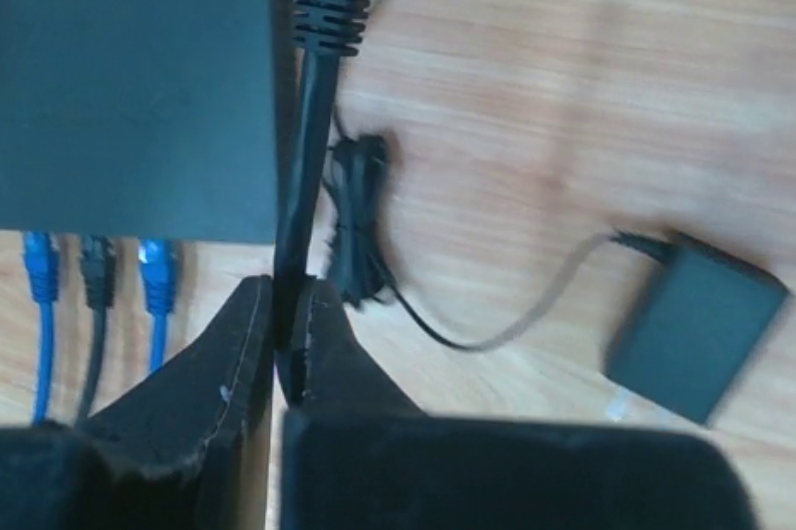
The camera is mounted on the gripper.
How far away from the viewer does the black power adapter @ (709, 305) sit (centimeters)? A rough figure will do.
Approximately 22 cm.
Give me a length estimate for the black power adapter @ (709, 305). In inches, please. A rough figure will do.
Approximately 2 in.
